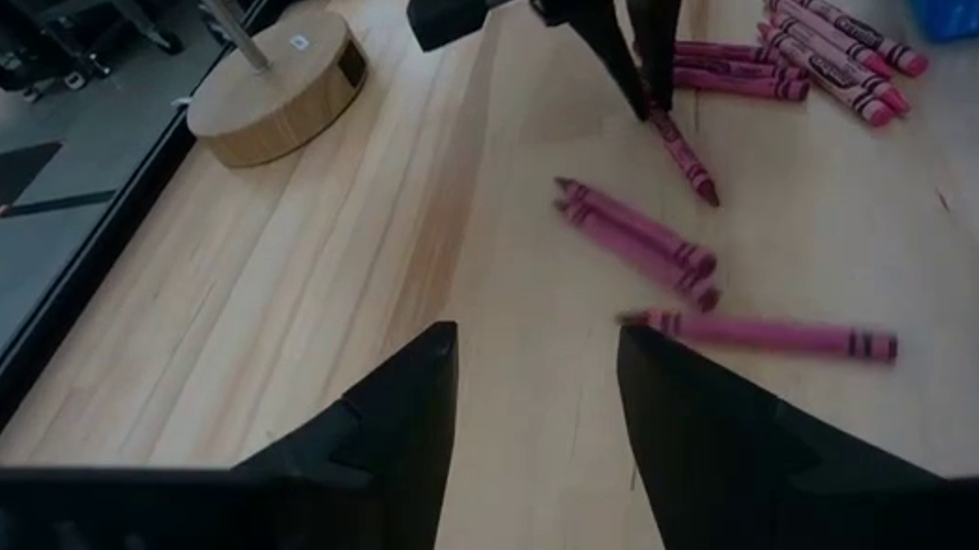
Prompt: If you slide a card upward over the picture from the bottom, which of the maroon crayon @ 865,345 or the magenta crayon @ 903,57 disappears later?
(A) the magenta crayon
(B) the maroon crayon
Response: (A)

Prompt: Which side of the magenta crayon @ 903,57 would you tap to send it away from the middle of the picture, left or right?
(A) left
(B) right
Response: (A)

